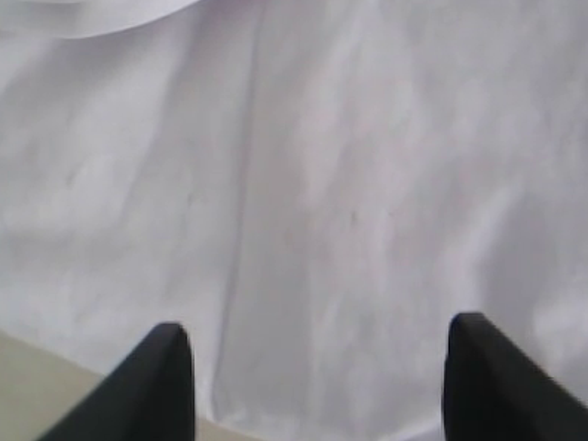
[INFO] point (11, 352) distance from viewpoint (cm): 25
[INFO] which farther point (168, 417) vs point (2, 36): point (2, 36)
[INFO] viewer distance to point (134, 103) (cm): 22
